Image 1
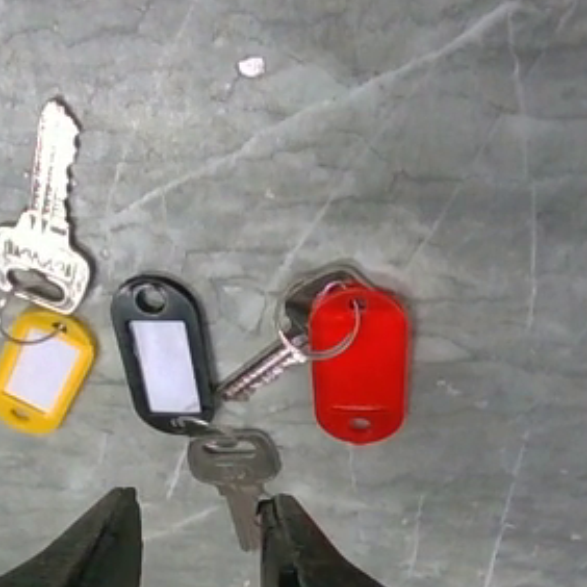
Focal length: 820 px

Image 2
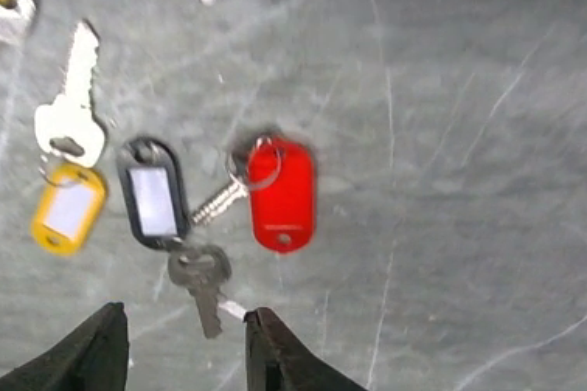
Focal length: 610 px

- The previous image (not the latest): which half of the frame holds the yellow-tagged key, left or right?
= left
